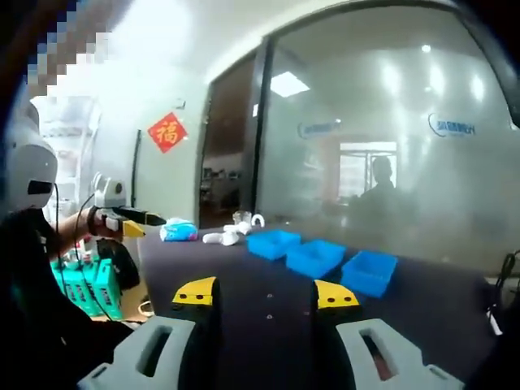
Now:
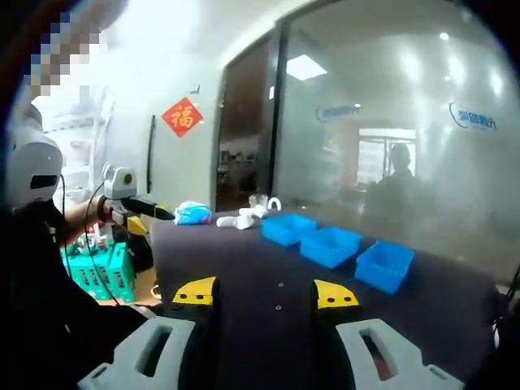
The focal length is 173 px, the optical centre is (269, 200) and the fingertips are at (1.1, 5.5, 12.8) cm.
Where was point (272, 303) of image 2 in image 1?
[263, 313]
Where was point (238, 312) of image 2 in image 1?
[231, 322]
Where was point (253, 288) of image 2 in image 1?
[242, 299]
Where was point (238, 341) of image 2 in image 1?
[233, 349]
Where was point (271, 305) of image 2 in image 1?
[262, 315]
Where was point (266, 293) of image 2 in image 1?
[256, 304]
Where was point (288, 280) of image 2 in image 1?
[276, 292]
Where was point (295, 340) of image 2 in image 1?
[289, 345]
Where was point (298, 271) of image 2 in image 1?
[285, 283]
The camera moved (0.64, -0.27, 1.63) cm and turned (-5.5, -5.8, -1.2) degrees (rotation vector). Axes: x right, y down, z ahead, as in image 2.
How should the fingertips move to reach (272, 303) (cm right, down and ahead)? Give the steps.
In image 1: (263, 313)
Lens distortion: too large to triangulate
Depth by eye ≈ 25.4 cm
Right of the camera ≈ 0.5 cm
Down from the camera ≈ 17.4 cm
From the fingertips = (right, down, depth) - fingertips = (0.5, 17.4, 25.4) - (1.1, 5.5, 12.8) = (-0.6, 11.9, 12.6) cm
Between the fingers? no
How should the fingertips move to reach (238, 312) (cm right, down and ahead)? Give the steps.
In image 1: (231, 322)
Lens distortion: too large to triangulate
Depth by eye ≈ 22.5 cm
Right of the camera ≈ -4.8 cm
Down from the camera ≈ 17.4 cm
From the fingertips = (right, down, depth) - fingertips = (-4.8, 17.4, 22.5) - (1.1, 5.5, 12.8) = (-5.9, 11.9, 9.7) cm
Between the fingers? no
